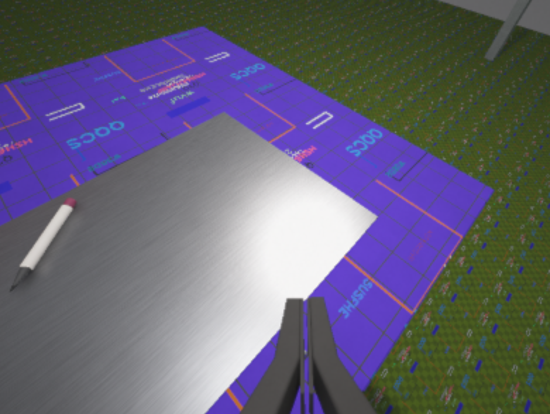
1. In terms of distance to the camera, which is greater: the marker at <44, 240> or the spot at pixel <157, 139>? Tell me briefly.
The farther one is the spot at pixel <157, 139>.
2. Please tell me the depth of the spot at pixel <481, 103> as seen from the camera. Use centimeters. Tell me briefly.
Maybe 187.5 cm.
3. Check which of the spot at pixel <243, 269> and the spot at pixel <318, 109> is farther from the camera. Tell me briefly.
The spot at pixel <318, 109> lies farther out.
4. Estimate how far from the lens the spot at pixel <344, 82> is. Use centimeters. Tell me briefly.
It's roughly 206.5 cm from the lens.
